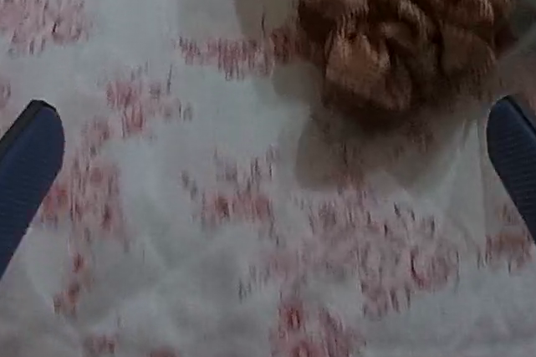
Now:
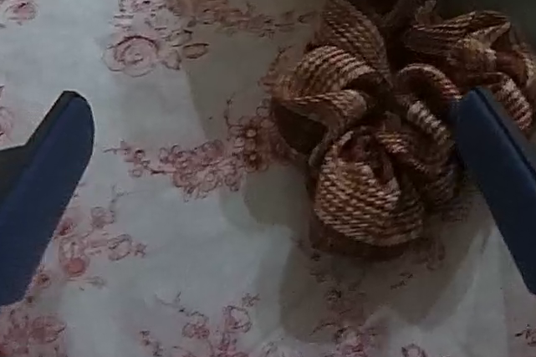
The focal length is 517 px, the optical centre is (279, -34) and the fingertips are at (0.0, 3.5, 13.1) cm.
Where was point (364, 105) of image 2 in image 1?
[366, 6]
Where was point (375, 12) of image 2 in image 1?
out of view
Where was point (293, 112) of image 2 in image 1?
[313, 9]
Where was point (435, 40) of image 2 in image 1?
out of view
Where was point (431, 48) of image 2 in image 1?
out of view
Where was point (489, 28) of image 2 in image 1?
out of view
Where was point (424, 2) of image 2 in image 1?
out of view
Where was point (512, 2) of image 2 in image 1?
out of view
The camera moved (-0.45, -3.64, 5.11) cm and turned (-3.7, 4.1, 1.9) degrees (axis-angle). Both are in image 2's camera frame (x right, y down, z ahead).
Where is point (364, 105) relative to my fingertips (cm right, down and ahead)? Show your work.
Same point in image 1: (366, 6)
Lens distortion: small
Corrected for the turn = (366, 6) rotated by (3.7, -4.1, -1.9) degrees = (329, -30)
Parallax in y = -30 - 105 = -135 px
Pixels from centre = -30 - (-34) = 4 px
Depth = (focal length * move down - pixels from centre * move ahead) / parallax = (517 * (-3.64) - 4 * 5.11) / (-135) = (-1881.88 - 20.44) / (-135) = -1902.32 / (-135) = 14.1 cm
Right of the camera = (x - centre x) * depth / focal length = (364 - 279) * 14.1 / 517 = 2.3 cm
Down from the camera = (y - centre y) * depth / focal length = (105 - (-34)) * 14.1 / 517 = 3.8 cm
From the fingertips = (right, down, depth) - fingertips = (2.3, 3.8, 14.1) - (0.0, 3.5, 13.1) = (2.3, 0.3, 1.0) cm
Is that point where the fingertips would close? maybe
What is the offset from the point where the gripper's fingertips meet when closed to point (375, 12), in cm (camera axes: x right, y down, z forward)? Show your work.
Same point in image 1: out of view, so can't triangulate
Depth by eye ≈ 16.0 cm
Right of the camera = (x - centre x) * depth / focal length = (375 - 279) * 16.0 / 517 = 3.0 cm
Down from the camera = (y - centre y) * depth / focal length = (12 - (-34)) * 16.0 / 517 = 1.4 cm
From the fingertips = (right, down, depth) - fingertips = (3.0, 1.4, 16.0) - (0.0, 3.5, 13.1) = (3.0, -2.1, 2.9) cm
Is that point where the fingertips would close? no
